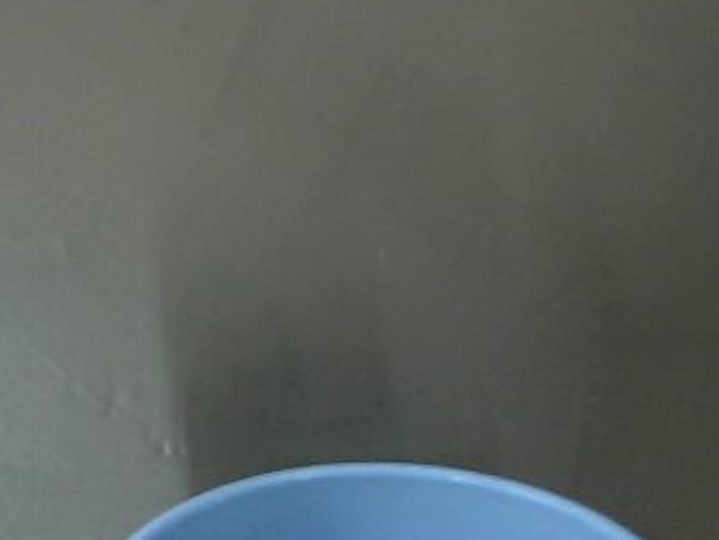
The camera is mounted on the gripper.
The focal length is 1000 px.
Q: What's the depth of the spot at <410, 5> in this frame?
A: 15.8 cm
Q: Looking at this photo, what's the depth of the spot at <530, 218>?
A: 16.5 cm
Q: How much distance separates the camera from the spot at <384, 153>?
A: 16.1 cm
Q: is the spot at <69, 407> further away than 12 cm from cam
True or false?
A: True
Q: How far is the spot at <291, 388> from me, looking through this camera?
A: 16.5 cm
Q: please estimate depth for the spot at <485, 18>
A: 15.9 cm
